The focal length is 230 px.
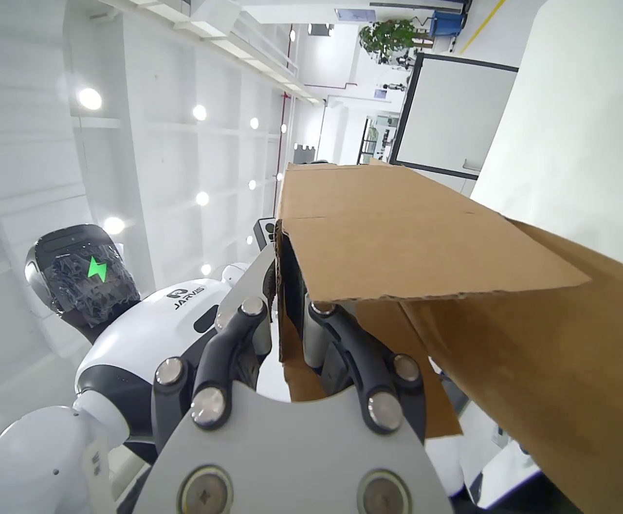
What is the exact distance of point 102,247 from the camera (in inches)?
19.43

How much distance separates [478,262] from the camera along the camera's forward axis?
0.275ft

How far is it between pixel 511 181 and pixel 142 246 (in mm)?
4736

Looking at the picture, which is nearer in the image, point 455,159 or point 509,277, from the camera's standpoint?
point 509,277

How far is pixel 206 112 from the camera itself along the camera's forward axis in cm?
465.9

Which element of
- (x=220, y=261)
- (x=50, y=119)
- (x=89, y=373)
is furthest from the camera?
(x=220, y=261)

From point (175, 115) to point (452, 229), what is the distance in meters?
5.235

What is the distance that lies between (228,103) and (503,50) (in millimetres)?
4916

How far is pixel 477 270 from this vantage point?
0.080 m

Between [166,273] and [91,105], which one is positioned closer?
[91,105]

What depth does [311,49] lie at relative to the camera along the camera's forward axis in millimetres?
6177

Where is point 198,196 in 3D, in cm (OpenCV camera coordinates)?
(-213.0, -106.6, 478.2)

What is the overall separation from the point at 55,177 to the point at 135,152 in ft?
3.659

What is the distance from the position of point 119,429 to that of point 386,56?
687.4cm

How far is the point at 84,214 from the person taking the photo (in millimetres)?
3223

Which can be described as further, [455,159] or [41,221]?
[41,221]

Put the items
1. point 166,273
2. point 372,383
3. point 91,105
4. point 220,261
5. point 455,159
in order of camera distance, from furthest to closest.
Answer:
point 220,261
point 166,273
point 91,105
point 455,159
point 372,383

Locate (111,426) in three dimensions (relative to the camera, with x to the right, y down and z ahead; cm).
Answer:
(-26.3, 24.5, 30.4)

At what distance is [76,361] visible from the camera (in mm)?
3335

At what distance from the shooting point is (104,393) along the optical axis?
1.034 feet

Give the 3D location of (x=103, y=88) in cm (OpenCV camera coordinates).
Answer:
(-291.0, -235.9, 322.0)

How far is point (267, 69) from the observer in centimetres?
543.0

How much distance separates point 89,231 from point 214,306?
0.336 m
